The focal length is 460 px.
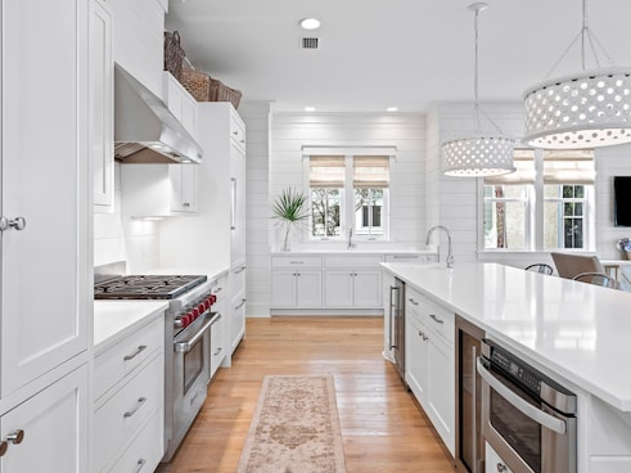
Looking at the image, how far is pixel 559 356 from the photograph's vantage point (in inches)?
50.3

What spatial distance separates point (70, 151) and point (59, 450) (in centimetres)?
80

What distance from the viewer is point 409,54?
440 cm

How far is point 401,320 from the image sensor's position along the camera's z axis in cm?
350

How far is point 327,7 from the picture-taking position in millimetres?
3404

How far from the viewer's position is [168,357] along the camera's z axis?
228 cm

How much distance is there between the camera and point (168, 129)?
2.33 metres

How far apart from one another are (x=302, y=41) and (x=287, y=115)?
255 centimetres

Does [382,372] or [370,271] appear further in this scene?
[370,271]

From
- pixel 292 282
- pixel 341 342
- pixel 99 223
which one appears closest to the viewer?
pixel 99 223

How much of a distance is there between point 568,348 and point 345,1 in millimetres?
2886

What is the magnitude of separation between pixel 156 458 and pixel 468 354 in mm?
1515

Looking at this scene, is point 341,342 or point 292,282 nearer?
point 341,342

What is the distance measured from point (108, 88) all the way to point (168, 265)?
6.55ft

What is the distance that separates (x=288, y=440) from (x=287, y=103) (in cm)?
448

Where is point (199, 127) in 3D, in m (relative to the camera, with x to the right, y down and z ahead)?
(-1.00, -0.94, 3.96)

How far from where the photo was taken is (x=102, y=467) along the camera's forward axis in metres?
1.58

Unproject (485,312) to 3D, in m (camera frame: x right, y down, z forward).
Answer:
(0.70, 0.31, 1.90)

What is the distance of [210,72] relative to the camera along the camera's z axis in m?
4.84

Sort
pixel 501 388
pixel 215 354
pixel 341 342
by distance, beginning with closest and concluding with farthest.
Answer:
pixel 501 388, pixel 215 354, pixel 341 342

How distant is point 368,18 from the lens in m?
3.61

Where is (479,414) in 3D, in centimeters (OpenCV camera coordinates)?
(65, 70, 183)

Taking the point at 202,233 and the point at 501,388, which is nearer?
the point at 501,388
